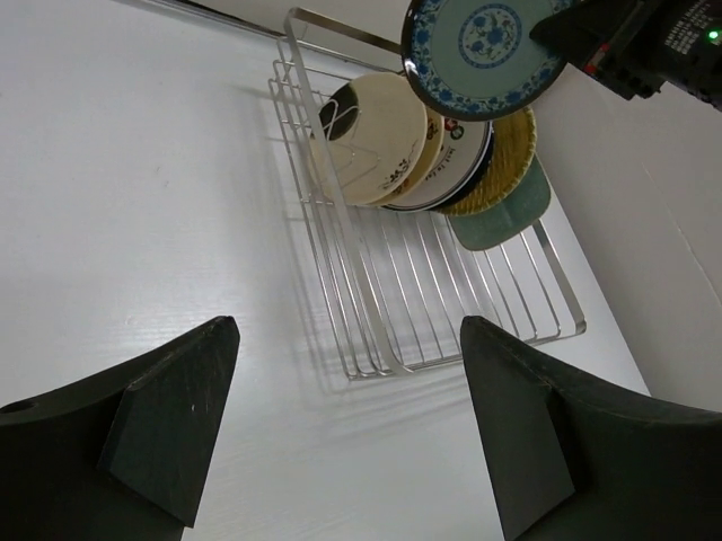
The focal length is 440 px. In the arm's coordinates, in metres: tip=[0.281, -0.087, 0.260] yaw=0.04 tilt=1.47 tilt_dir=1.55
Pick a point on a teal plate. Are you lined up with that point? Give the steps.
Teal plate: at (480, 231)
Going straight down, the gripper lands at: (182, 448)
Error right in the picture ≈ 0.292 m
Error up in the picture ≈ 0.279 m
Picture right, in the arm's axes = (cos(yaw), sin(yaw)) = (cos(0.04), sin(0.04)) = (0.999, 0.040)
Picture up, in the arm's axes = (-sin(yaw), cos(yaw)) = (-0.040, 0.999)
Move = error right × picture right + error up × picture up = 0.292 × (0.999, 0.040) + 0.279 × (-0.040, 0.999) = (0.281, 0.290) m
Target = tip + move = (0.281, -0.087) + (0.281, 0.290) = (0.562, 0.203) m
Distance to move = √(0.281² + 0.290²) = 0.404 m
Lined up (within 0.02 m)? 0.404 ≥ 0.02, so no
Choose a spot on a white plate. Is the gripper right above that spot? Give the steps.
White plate: at (377, 121)
Going straight down, the gripper lands at: (182, 448)
Error right in the picture ≈ 0.118 m
Error up in the picture ≈ 0.343 m
Picture right, in the arm's axes = (cos(yaw), sin(yaw)) = (cos(0.04), sin(0.04)) = (0.999, 0.040)
Picture up, in the arm's axes = (-sin(yaw), cos(yaw)) = (-0.040, 0.999)
Move = error right × picture right + error up × picture up = 0.118 × (0.999, 0.040) + 0.343 × (-0.040, 0.999) = (0.104, 0.347) m
Target = tip + move = (0.281, -0.087) + (0.104, 0.347) = (0.385, 0.260) m
Distance to move = √(0.104² + 0.347²) = 0.362 m
Lined up (within 0.02 m)? 0.362 ≥ 0.02, so no
